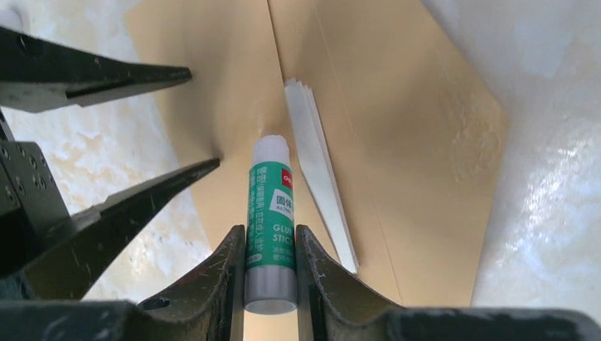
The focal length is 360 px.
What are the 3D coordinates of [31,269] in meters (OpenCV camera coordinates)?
(-0.073, 0.027, 0.092)

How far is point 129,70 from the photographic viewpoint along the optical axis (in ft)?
0.495

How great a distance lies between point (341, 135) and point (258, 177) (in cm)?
4.4

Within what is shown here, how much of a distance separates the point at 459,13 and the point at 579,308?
123 millimetres

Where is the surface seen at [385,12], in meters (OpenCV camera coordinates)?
(0.033, -0.062, 0.144)

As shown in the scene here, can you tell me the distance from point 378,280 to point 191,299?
12.6 cm

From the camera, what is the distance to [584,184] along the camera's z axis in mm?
132

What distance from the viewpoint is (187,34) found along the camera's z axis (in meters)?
0.187

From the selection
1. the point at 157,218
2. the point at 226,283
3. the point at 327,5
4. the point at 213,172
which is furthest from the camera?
the point at 157,218

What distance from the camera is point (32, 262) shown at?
0.312 feet

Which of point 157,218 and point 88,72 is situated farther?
point 157,218

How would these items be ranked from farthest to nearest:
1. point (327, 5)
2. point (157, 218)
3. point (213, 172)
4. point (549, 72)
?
point (157, 218), point (213, 172), point (327, 5), point (549, 72)

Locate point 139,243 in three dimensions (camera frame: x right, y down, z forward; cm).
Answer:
(-11.8, 5.4, 25.6)

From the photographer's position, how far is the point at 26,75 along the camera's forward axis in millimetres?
110

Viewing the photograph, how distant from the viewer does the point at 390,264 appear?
6.83 inches

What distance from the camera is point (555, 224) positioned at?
139mm

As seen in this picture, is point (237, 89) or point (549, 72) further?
point (237, 89)

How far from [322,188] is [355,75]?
0.055 metres

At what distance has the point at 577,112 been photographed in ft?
0.418

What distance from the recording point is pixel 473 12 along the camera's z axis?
0.132m

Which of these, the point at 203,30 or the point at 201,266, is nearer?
the point at 201,266

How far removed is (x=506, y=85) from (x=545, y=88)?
12 millimetres

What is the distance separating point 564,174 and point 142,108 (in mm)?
213
